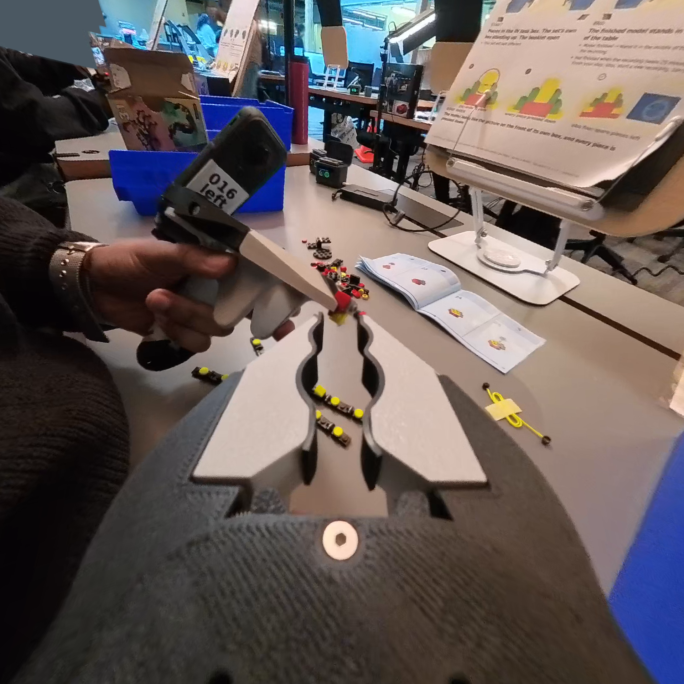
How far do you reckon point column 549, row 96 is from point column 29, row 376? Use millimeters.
My estimate is 565 millimeters.
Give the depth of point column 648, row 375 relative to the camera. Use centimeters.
The depth is 33.5 centimeters.
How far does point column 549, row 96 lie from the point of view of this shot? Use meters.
Estimated at 0.349 meters.
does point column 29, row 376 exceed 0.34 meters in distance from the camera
no
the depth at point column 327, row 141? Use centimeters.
Roughly 74.5 centimeters from the viewpoint.
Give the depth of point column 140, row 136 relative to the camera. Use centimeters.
51.3 centimeters or so.
